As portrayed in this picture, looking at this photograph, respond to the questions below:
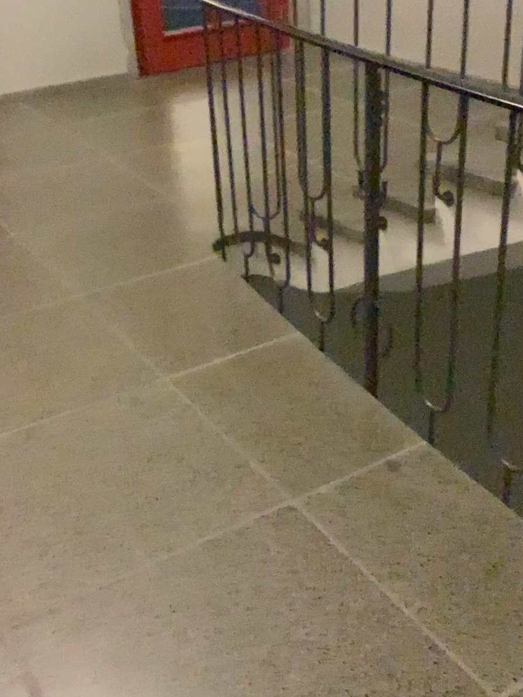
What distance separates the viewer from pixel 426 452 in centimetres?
231

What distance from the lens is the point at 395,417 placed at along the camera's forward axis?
7.96 feet

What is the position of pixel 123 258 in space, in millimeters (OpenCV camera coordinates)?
(-513, -334, 3480)

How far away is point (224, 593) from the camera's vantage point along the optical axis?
197 cm

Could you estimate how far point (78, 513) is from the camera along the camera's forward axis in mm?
2214

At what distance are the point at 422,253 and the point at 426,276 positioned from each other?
169mm

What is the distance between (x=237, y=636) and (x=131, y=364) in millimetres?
1137

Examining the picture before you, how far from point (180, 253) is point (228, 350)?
762 mm

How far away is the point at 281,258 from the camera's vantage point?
3372 millimetres

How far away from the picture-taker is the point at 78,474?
235cm

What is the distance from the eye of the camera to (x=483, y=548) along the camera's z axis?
2.03m

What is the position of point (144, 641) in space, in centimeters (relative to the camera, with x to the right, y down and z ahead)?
(-23, 57, 186)

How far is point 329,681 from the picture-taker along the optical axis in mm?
1751

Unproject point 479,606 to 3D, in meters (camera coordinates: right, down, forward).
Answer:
(0.44, 0.51, 1.89)

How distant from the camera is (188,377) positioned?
273cm

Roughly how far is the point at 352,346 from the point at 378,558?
90 cm
